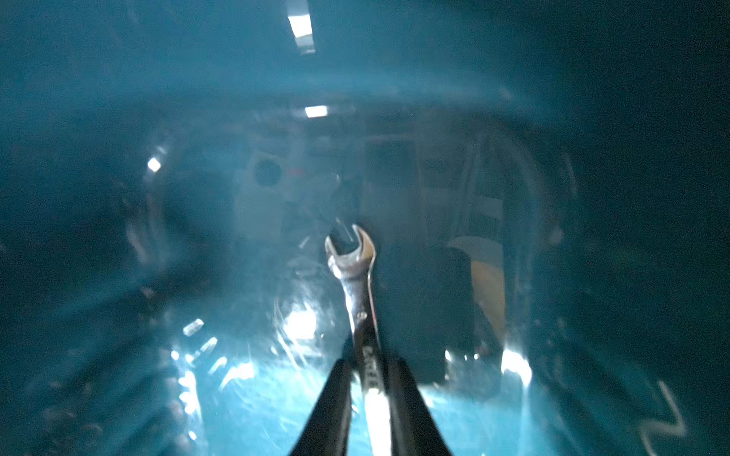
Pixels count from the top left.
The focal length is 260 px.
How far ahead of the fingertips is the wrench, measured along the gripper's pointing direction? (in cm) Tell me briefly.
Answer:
0.7 cm forward.
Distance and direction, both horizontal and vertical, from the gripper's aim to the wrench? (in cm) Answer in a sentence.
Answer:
Shift 0.5 cm left and 3.9 cm up.
